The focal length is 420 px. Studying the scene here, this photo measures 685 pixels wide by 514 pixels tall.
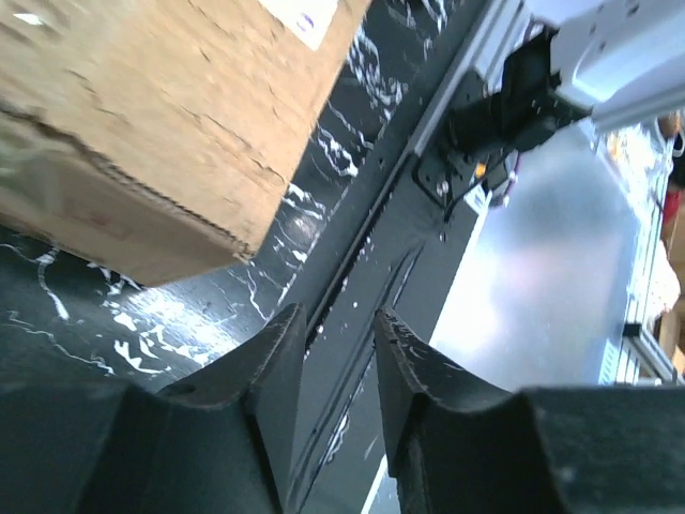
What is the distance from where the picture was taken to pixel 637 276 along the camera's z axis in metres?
0.750

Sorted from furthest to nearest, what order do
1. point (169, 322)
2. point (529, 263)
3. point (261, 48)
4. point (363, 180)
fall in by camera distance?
1. point (529, 263)
2. point (363, 180)
3. point (169, 322)
4. point (261, 48)

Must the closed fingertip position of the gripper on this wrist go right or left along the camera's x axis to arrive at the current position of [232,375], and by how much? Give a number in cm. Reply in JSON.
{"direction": "left", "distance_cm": 2.0}

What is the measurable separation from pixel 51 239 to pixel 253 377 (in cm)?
22.0

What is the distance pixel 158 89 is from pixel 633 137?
3.090 feet

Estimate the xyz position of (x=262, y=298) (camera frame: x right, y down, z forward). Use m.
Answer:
(-0.066, 0.030, 0.337)

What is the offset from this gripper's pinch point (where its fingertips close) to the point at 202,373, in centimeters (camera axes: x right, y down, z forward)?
(-2.7, 0.4, -6.4)

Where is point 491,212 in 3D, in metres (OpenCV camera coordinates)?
(0.185, -0.061, 0.522)

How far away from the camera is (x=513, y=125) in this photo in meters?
0.407

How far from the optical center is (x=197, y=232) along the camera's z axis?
13.1 centimetres

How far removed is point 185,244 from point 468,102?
0.448m

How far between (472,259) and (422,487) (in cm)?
44.3

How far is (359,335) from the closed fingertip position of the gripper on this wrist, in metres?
0.240

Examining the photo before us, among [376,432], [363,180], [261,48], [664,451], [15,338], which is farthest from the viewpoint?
[363,180]

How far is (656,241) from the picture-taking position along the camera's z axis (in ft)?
2.705

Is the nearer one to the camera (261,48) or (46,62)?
(46,62)

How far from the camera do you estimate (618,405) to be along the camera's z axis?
3.3 cm

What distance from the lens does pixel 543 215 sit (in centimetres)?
59.0

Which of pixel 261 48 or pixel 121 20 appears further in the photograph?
pixel 261 48

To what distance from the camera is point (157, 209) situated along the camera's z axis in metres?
0.123

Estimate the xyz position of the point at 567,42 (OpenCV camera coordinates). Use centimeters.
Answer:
(18.8, -18.4, 34.7)

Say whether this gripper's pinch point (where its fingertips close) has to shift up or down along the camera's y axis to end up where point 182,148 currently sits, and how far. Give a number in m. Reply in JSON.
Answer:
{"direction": "up", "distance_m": 0.053}

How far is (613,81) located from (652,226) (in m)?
0.629

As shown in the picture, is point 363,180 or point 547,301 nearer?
point 363,180

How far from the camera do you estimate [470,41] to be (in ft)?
1.786

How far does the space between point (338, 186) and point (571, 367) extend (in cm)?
43.4

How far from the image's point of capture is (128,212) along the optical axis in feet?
0.442
